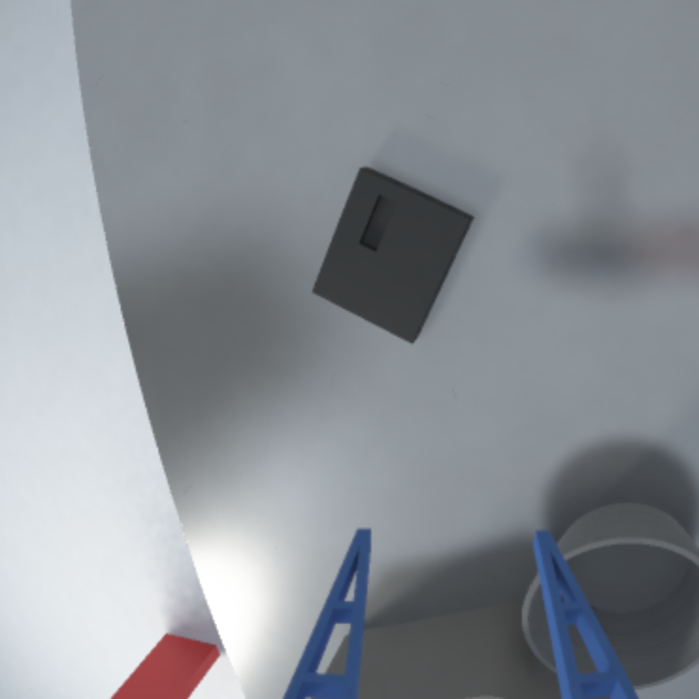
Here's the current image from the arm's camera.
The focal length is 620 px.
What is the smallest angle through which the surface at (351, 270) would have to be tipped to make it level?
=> 0 degrees.
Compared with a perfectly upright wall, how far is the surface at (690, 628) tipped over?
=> 14 degrees.
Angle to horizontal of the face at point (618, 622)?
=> 73 degrees.
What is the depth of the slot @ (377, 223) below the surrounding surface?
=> 0.5 cm.
